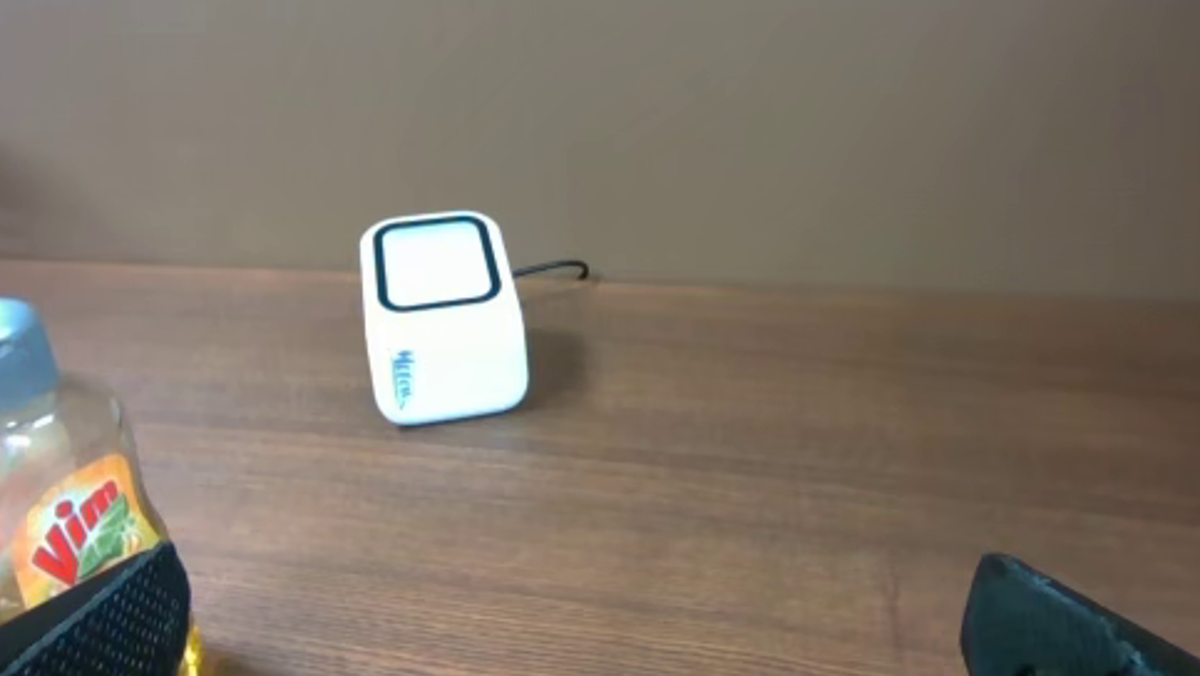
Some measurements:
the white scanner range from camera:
47.0 centimetres.
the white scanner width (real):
8.9 centimetres.
